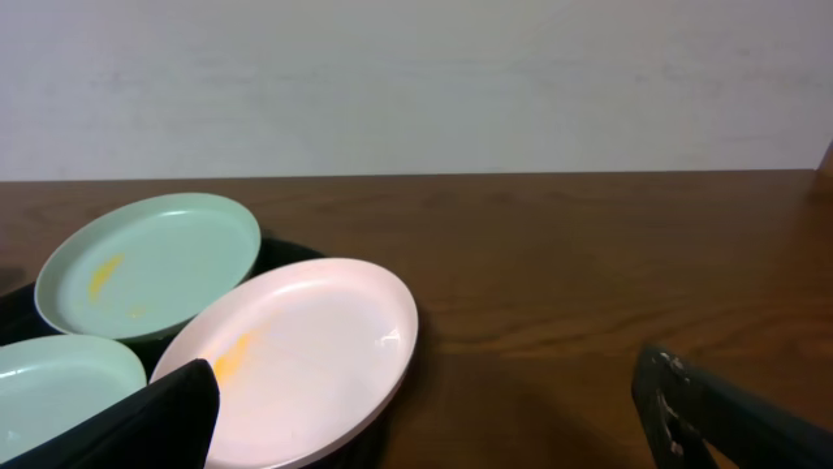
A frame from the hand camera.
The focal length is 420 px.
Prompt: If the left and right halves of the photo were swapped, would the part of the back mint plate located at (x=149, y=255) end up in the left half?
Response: No.

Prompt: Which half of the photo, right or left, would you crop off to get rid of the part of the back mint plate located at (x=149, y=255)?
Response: Left.

